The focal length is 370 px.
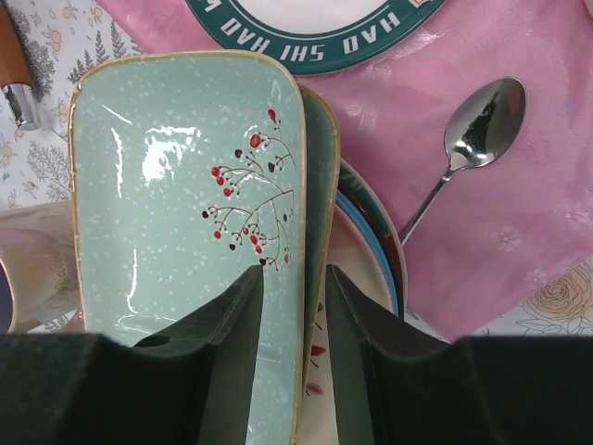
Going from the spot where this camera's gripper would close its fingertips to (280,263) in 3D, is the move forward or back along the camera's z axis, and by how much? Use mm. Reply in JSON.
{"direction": "forward", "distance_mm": 26}

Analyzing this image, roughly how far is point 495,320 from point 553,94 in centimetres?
14.0

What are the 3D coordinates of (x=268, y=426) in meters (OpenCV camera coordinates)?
(-0.015, 0.106, 0.192)

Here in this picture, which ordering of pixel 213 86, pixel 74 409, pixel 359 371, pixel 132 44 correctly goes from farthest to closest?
pixel 132 44 → pixel 213 86 → pixel 359 371 → pixel 74 409

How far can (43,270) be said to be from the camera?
235 mm

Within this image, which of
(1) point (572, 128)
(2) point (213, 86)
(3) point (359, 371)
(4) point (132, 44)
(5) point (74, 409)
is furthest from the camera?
(4) point (132, 44)

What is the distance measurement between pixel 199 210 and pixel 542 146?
191mm

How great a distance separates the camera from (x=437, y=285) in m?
0.23

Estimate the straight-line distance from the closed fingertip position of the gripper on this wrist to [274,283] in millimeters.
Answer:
32

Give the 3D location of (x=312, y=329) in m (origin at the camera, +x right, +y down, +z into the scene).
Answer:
(0.008, 0.049, 0.173)

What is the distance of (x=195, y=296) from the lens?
203 mm

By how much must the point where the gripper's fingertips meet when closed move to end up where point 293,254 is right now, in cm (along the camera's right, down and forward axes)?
(0.0, -0.7, 1.4)

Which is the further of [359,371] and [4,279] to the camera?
[4,279]

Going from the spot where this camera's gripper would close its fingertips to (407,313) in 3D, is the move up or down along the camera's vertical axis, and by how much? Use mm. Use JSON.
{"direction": "down", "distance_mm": 43}

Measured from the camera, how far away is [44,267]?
0.777 ft

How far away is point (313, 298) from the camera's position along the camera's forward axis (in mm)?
170

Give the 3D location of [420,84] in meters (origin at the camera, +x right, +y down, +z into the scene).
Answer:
(0.074, -0.085, 0.216)

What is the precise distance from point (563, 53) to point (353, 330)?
0.20 metres

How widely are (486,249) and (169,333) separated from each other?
19.7cm

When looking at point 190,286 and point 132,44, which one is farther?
point 132,44

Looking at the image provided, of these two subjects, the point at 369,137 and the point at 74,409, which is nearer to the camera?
the point at 74,409

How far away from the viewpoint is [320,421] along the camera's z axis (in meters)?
0.21

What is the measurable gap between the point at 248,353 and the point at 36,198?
36.6 centimetres

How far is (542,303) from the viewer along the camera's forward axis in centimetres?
22.5

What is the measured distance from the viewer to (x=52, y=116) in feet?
1.09

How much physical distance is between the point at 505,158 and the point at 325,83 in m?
0.12

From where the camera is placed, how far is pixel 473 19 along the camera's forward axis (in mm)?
198
